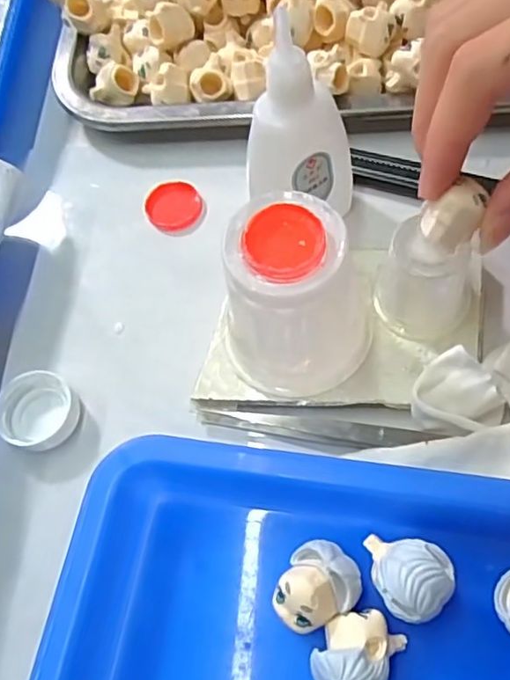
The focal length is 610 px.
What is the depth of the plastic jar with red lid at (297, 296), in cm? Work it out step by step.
Edges: (296, 192), (296, 399)
Real size ≈ 7.4 cm
Size in pixels = 399 - 192 = 207 px
Distance = focal length × real size / size in pixels = 610 × 7.4 / 207 = 21.8 cm
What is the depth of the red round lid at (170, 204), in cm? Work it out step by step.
Edges: (144, 207), (205, 207)
Real size ≈ 2.8 cm
Size in pixels = 205 - 144 = 61 px
Distance = focal length × real size / size in pixels = 610 × 2.8 / 61 = 28.0 cm
